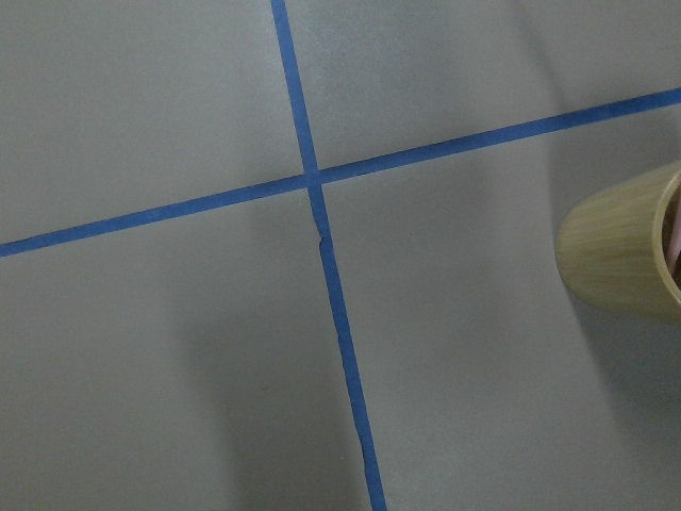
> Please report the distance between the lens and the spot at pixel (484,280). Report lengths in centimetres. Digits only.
33.7
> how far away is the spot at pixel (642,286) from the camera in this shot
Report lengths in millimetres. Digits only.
228
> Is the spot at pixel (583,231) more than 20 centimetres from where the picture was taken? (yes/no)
yes
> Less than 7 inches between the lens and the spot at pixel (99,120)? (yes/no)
no
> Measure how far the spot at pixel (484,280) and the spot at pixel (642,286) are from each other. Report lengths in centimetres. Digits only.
11.7
